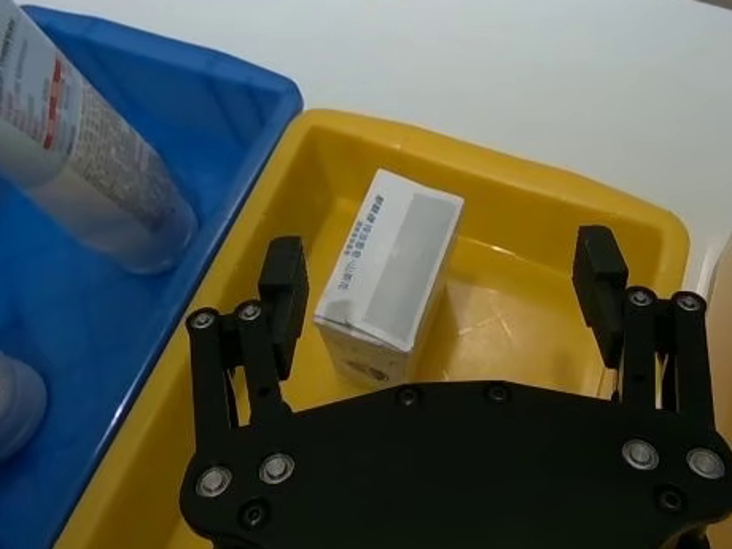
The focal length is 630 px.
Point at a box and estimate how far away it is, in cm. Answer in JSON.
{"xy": [373, 312], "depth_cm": 19.4}
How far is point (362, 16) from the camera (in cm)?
39.6
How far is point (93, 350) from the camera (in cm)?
30.4
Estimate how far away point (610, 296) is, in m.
0.162
